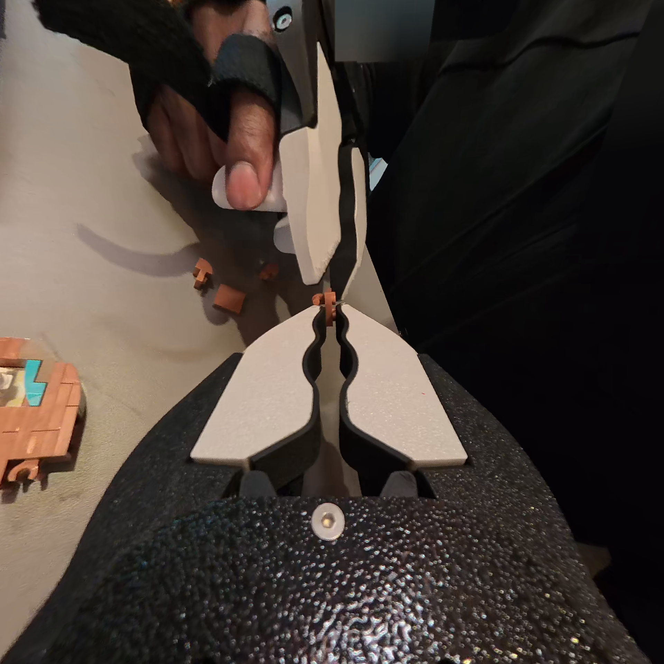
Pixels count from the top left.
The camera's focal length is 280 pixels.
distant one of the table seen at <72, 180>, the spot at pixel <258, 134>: table seen at <72, 180>
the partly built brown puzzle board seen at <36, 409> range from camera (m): 0.092
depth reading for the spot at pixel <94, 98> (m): 0.181
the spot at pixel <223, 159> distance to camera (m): 0.143
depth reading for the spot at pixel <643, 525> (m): 0.174
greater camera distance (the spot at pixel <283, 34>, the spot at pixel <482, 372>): spot at pixel <482, 372>
